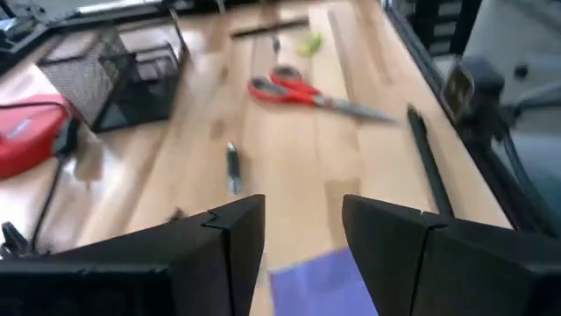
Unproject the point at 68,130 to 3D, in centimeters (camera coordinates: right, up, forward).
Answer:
(-25.1, 3.5, 33.0)

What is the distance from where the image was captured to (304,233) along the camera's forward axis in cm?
23.2

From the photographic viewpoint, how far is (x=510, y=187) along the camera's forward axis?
0.745 feet

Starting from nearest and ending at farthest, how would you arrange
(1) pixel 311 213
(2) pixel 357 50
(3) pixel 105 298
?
(3) pixel 105 298
(1) pixel 311 213
(2) pixel 357 50

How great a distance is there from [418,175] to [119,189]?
0.29 m

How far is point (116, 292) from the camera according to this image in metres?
0.04

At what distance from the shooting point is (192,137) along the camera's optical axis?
13.20 inches

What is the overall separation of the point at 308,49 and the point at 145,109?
0.25m

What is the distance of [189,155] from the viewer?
1.031 feet

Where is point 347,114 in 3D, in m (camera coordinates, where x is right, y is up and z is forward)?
(0.074, 0.052, 0.321)

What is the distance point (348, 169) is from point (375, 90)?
13.0 centimetres

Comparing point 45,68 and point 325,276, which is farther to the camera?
point 45,68

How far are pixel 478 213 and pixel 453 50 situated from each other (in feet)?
1.89

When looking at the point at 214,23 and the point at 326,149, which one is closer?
the point at 326,149

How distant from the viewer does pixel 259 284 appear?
20.9 centimetres

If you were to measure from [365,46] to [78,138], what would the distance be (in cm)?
41.6

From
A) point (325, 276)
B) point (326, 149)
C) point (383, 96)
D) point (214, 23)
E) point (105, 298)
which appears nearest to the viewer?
point (105, 298)

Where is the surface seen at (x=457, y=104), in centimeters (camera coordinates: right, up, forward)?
(16.6, 5.3, 26.8)

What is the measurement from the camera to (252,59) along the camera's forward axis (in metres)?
0.44

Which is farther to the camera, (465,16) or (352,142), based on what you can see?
(465,16)

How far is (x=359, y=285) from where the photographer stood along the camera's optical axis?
199mm

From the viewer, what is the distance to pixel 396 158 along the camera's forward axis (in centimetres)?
27.0

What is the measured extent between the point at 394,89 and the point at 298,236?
0.22m
